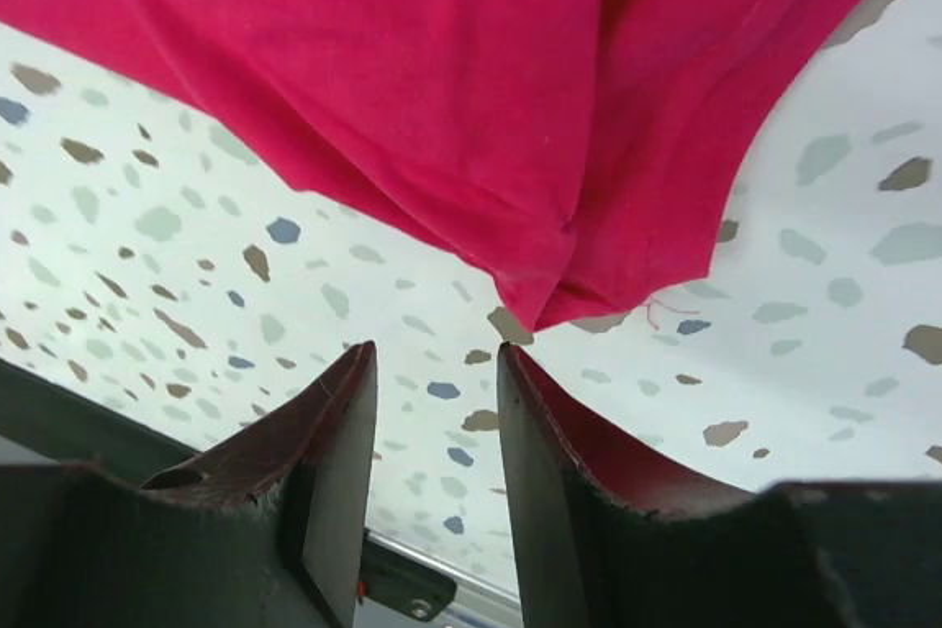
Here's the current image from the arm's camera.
Prompt: How big is the sideways gap from the hand to the cloth at <531, 69>, and which way? Answer in cm. No need to be exact.
Response: right by 2cm

Prompt: How far must the jaws travel forward to reach the level of the cloth at <531, 69>? Answer in cm. No need to be exact.
Response: about 6cm

